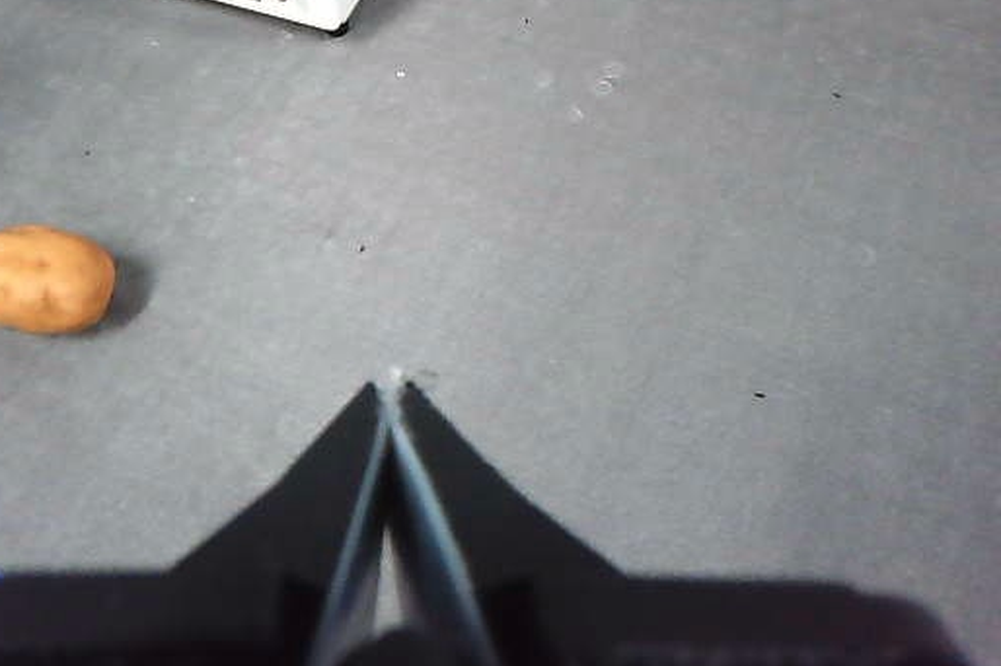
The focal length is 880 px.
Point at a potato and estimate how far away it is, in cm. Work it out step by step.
Location: (34, 279)
Opposite edges: (24, 329), (48, 226)
Apparent size = √((48 − 24)² + (329 − 226)²) = 106 px
Physical size ≈ 6.1 cm
Distance = focal length × physical size / apparent size = 880 × 6.1 / 106 = 50.6 cm
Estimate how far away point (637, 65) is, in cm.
64.5
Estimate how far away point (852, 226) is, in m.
0.554
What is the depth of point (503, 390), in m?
0.505
